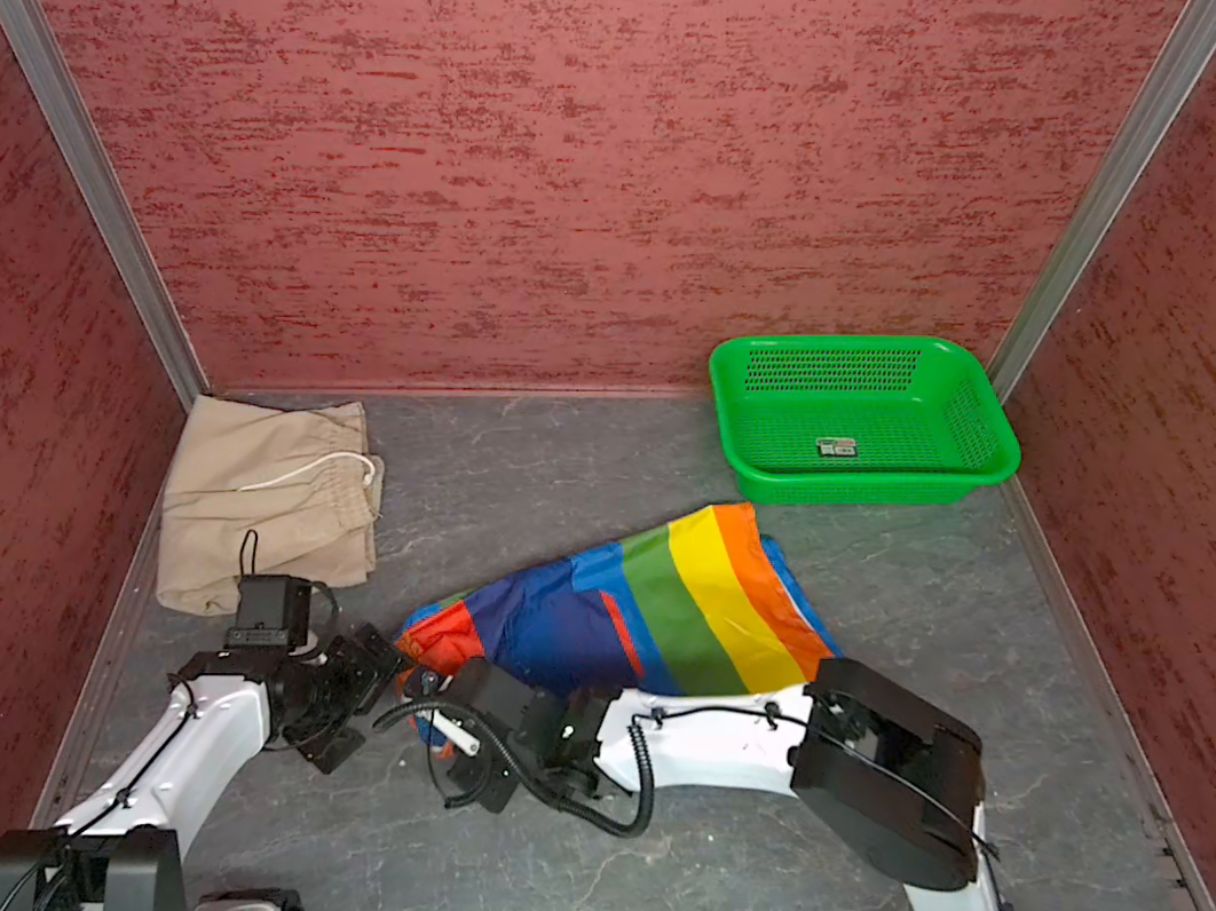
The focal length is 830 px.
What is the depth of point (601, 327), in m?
1.174
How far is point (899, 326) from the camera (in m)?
1.181
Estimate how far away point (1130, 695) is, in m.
0.983
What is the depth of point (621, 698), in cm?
64.6
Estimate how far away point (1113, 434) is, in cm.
101.3
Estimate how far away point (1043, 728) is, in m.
0.920
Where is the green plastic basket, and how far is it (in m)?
(907, 422), 1.212 m
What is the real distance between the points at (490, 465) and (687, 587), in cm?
32.7
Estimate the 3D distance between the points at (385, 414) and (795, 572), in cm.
61.7
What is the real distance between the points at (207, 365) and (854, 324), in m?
0.950
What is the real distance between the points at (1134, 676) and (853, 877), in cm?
44.0
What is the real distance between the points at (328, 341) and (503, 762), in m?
0.739
